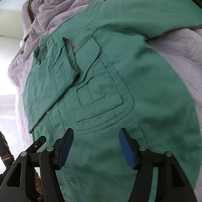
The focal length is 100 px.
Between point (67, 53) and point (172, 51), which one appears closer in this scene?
point (172, 51)

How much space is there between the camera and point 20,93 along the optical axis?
1.557 ft

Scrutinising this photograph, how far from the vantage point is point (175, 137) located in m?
0.084

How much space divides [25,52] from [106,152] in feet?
2.292

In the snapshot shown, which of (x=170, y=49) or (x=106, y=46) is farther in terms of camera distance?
(x=106, y=46)

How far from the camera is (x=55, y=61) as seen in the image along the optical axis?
0.768ft

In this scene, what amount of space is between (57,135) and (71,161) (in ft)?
0.254

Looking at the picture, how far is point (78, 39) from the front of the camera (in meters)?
0.182

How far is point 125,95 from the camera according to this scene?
0.129 metres

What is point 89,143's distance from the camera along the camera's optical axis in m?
0.157

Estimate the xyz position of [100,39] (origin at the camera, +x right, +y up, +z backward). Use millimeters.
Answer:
(0, 111, -150)

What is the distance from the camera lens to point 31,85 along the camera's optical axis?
308 millimetres

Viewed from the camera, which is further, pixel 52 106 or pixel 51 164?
pixel 52 106

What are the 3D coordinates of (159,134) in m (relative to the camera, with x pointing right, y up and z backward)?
(0.072, -0.039, -0.098)

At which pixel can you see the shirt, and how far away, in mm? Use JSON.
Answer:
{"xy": [114, 77], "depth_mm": 140}

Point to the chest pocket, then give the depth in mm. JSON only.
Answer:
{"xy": [103, 96], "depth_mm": 151}

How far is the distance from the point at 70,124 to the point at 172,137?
18.0 centimetres

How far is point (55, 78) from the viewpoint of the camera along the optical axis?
0.748 feet

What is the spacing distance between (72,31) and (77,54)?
0.272 feet

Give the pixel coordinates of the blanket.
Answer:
(199,77)
